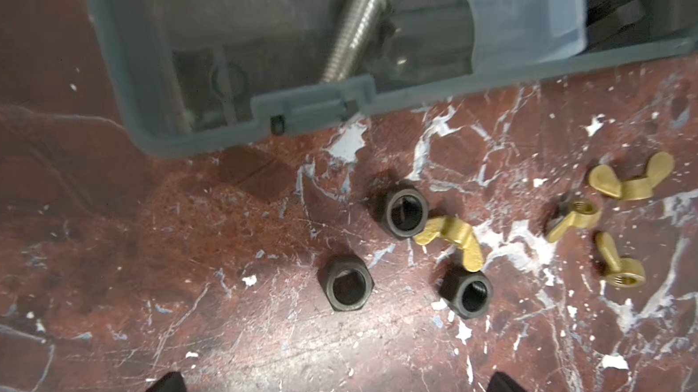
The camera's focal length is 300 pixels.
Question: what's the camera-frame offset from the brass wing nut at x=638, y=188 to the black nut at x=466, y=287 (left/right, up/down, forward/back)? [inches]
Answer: Left: 4.2 inches, then down: 2.1 inches, then back: 0.4 inches

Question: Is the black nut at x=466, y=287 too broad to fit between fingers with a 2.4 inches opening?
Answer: No

